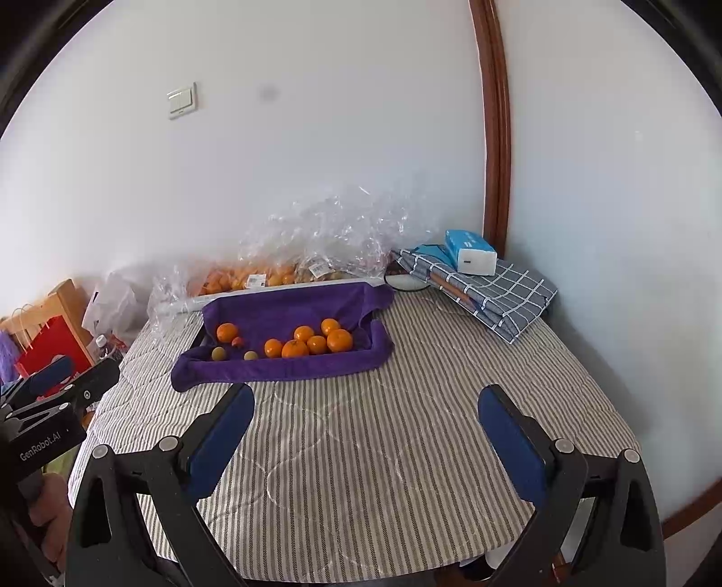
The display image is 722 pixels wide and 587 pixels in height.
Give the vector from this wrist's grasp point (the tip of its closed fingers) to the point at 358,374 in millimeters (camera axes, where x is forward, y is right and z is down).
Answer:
(273, -14, 63)

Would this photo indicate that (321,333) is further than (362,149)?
No

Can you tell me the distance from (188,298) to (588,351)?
0.871 meters

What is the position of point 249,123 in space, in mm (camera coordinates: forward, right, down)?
(514, -281, -440)

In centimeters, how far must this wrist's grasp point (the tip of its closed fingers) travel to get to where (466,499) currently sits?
22.2

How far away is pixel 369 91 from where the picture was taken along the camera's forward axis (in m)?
0.518

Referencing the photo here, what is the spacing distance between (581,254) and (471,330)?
0.289 metres

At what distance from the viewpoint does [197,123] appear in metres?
0.482

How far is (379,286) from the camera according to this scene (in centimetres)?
55.4

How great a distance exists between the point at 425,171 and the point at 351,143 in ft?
0.657

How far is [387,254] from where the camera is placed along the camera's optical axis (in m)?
0.600

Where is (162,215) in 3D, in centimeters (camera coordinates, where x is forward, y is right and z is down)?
(58.3, -56.4, -25.3)

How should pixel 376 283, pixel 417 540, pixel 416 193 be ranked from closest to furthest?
pixel 417 540 < pixel 376 283 < pixel 416 193

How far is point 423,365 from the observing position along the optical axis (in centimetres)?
40.7

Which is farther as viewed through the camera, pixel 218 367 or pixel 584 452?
pixel 218 367

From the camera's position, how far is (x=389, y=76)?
0.499 metres

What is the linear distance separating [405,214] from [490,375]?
0.473 metres

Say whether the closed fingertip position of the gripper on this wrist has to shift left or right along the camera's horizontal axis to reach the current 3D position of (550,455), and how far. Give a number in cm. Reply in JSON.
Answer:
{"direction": "right", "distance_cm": 5.3}

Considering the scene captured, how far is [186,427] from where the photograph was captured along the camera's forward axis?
12.46 inches

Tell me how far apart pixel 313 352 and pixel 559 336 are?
1.757 feet

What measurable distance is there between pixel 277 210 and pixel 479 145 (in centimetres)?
56.3

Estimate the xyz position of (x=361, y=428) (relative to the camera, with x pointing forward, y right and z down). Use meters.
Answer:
(0.323, -0.006, 0.150)

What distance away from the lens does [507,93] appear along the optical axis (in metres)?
0.481

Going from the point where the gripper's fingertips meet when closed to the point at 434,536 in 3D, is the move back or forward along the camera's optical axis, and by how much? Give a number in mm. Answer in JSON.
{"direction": "forward", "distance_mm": 71}

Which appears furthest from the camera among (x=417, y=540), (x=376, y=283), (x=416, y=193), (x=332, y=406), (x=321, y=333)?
(x=416, y=193)

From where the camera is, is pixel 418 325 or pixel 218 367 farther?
pixel 418 325

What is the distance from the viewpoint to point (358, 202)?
0.661 m
